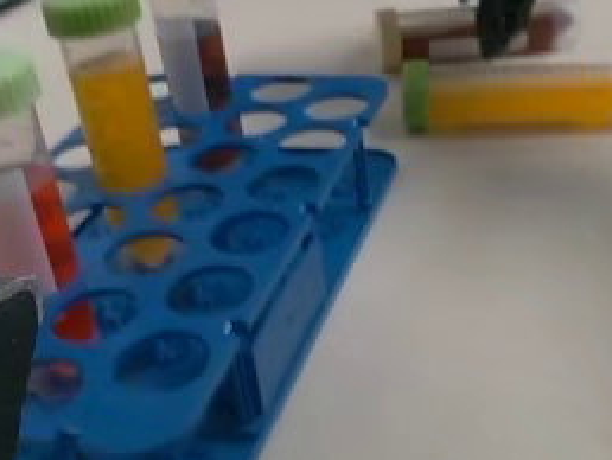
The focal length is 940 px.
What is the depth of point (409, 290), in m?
0.351
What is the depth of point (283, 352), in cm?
30.2
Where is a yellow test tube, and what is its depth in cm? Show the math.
Pixel: (532, 96)
Endpoints: (520, 69), (520, 129)
Apparent size = 129 - 69 = 60 px
True size ≈ 2.9 cm
Depth = focal length · true size / apparent size = 940 · 2.9 / 60 = 45.4 cm
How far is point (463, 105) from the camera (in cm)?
45.0
